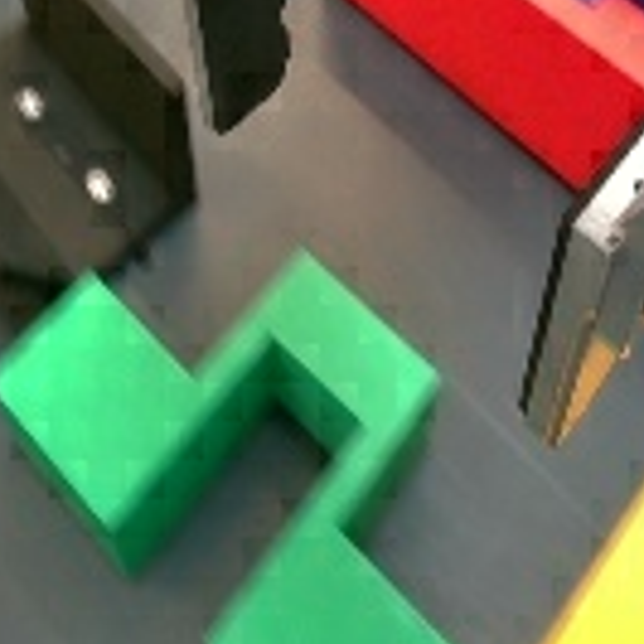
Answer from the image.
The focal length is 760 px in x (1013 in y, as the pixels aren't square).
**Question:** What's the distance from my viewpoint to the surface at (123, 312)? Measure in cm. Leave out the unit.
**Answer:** 26.0

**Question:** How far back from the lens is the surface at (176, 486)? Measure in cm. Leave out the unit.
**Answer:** 24.7

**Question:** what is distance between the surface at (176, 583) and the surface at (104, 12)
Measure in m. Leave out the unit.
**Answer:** 0.168

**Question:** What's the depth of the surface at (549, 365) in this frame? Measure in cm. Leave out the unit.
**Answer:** 13.0

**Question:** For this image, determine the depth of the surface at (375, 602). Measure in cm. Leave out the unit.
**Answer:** 21.5

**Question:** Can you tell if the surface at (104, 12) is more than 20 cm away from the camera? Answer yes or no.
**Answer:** Yes.

